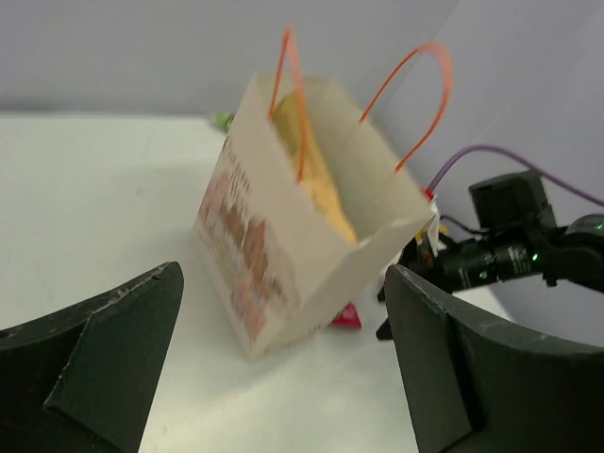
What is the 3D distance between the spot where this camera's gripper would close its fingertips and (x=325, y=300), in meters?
0.23

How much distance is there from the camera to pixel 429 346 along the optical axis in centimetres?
9.9

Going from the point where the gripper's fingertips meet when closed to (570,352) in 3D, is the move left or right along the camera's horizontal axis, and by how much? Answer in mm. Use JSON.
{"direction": "right", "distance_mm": 47}

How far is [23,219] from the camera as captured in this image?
46.0cm

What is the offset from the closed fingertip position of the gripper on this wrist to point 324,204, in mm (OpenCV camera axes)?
(32, -40, 189)

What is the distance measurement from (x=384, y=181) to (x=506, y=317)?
52.0cm

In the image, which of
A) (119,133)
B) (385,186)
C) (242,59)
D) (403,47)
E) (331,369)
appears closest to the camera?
(385,186)

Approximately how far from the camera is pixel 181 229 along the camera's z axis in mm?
544

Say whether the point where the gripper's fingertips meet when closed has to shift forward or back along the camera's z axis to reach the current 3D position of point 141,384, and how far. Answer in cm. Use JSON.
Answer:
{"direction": "back", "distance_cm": 3.7}

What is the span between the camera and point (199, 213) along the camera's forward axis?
1.691ft

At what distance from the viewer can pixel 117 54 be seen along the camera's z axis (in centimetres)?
55.7

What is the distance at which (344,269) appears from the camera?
0.32 m

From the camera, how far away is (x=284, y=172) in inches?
12.85

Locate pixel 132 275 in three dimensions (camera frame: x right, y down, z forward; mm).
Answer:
(-208, 58, 474)

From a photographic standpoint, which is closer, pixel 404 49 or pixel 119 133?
pixel 119 133

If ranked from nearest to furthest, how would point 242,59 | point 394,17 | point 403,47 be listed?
point 242,59
point 394,17
point 403,47

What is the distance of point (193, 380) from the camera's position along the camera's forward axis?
42.9 cm

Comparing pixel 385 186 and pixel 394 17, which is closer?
pixel 385 186

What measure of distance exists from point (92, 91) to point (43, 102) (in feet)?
0.24

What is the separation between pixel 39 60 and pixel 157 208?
0.26 m

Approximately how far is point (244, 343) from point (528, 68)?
0.70 m

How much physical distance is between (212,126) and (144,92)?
0.13 m

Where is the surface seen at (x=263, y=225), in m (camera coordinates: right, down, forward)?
(-0.031, -0.005, 0.372)

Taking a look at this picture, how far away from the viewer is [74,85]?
0.57m

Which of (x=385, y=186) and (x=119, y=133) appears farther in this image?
(x=119, y=133)

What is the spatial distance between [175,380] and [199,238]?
0.641ft

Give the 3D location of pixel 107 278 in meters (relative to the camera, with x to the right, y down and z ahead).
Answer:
(-0.233, 0.061, 0.458)
